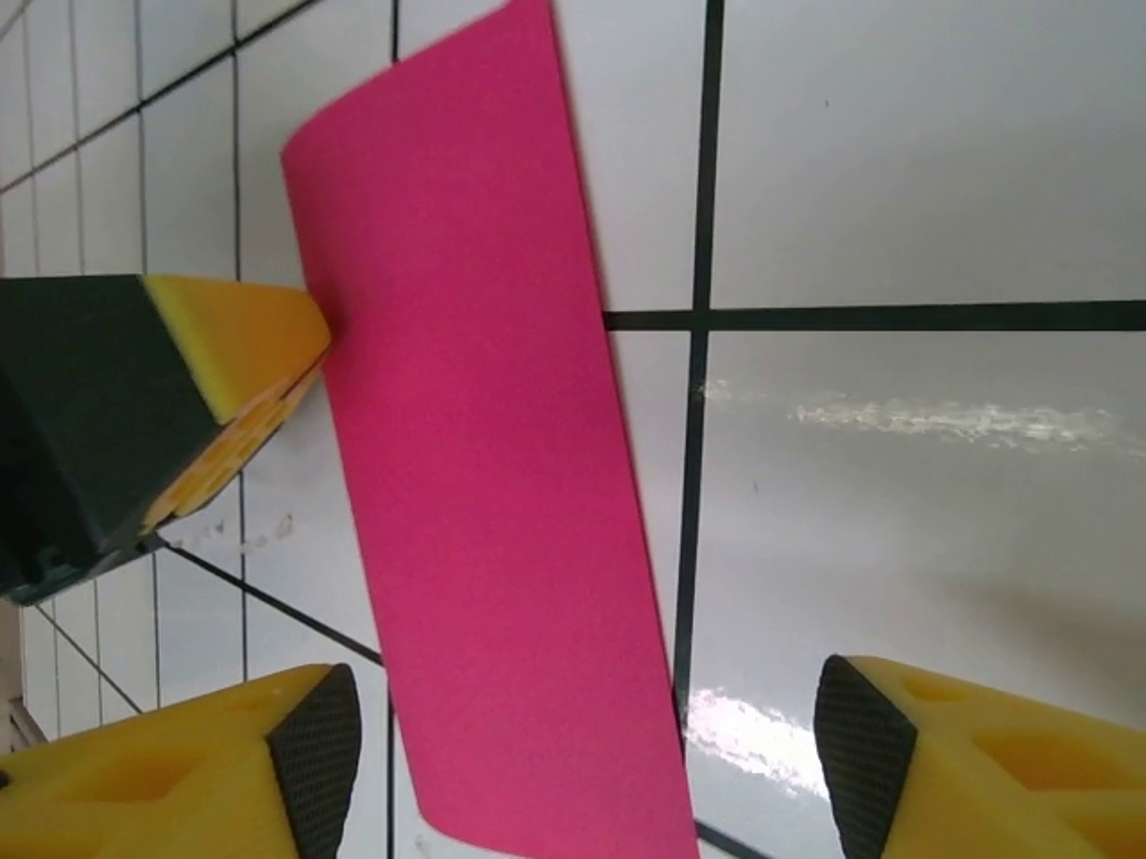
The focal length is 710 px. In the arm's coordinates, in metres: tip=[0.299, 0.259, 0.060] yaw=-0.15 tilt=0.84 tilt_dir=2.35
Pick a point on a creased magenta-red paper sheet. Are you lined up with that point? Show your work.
Creased magenta-red paper sheet: at (436, 183)
Where the gripper would land if lowered straight down: (763, 623)
Offset right in the picture ≈ -0.083 m
Offset up in the picture ≈ 0.101 m
Picture right, in the arm's axes = (cos(yaw), sin(yaw)) = (cos(-0.15), sin(-0.15)) = (0.989, -0.149)
Picture up, in the arm's axes = (-sin(yaw), cos(yaw)) = (0.149, 0.989)
Move = offset right * picture right + offset up * picture up = -0.083 * (0.989, -0.149) + 0.101 * (0.149, 0.989) = (-0.067, 0.112) m
Goal = tip + move = (0.299, 0.259) + (-0.067, 0.112) = (0.232, 0.371) m
Length of the move = sqrt((-0.067)^2 + 0.112^2) = 0.131 m
Lined up (within 0.02 m)? 0.131 >= 0.02, so no
